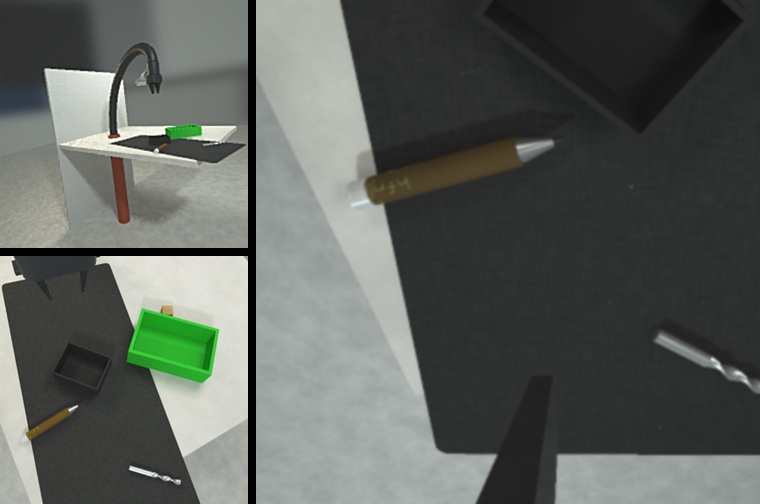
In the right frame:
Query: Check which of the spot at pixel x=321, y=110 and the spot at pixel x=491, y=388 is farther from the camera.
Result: spot at pixel x=491, y=388
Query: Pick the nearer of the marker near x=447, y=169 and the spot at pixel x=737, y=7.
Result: spot at pixel x=737, y=7
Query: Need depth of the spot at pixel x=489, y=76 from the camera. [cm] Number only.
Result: 34.2
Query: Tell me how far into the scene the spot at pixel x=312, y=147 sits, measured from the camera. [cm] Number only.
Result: 38.5
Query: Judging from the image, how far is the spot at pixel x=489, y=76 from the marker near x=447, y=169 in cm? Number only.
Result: 6.0
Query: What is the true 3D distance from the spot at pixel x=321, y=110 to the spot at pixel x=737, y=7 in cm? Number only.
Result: 23.8
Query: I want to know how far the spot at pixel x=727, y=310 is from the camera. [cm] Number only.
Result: 41.6
